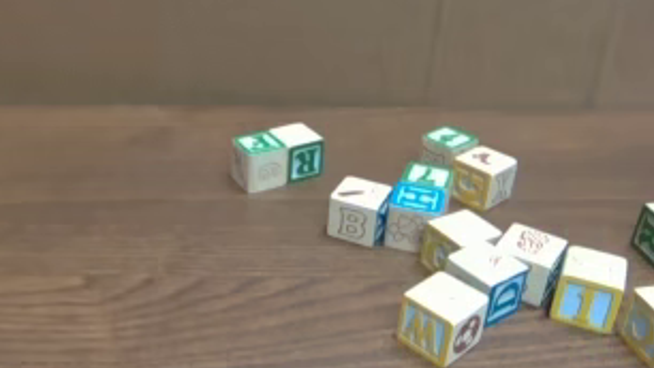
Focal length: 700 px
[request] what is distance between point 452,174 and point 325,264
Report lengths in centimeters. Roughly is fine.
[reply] I'd say 11 cm.
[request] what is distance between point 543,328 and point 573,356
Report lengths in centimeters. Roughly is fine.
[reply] I'd say 2 cm.
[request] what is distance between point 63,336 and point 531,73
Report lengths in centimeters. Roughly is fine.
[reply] I'd say 47 cm.
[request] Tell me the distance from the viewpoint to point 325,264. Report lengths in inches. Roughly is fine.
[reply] Point 325,264 sits about 16 in away.
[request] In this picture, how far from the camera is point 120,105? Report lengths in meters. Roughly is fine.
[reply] It's roughly 0.60 m from the lens.
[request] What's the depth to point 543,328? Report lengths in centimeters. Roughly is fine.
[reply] 38 cm or so.
